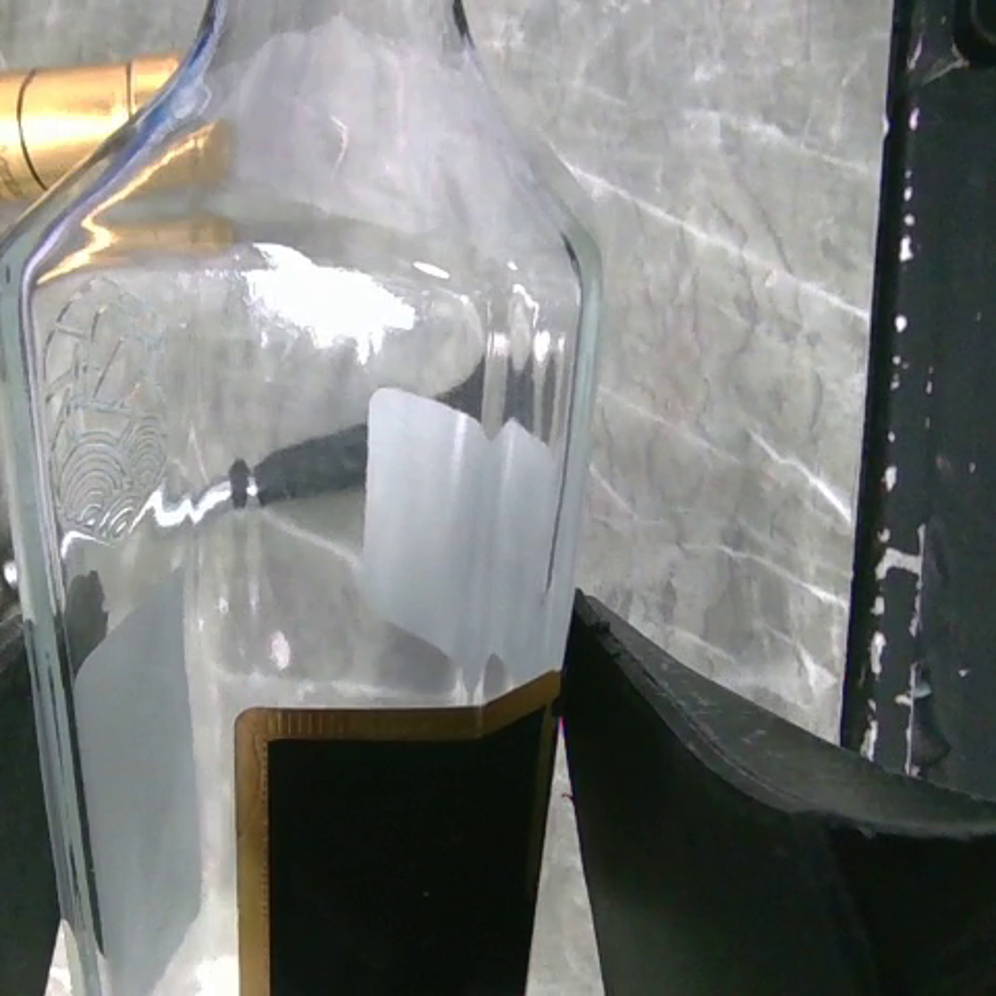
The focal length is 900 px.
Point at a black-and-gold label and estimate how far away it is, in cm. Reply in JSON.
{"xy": [393, 797], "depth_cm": 8.8}
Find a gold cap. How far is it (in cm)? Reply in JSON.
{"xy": [19, 125], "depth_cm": 20.5}
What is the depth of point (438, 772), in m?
0.088
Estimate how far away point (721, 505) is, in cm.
22.1
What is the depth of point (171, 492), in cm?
8.2
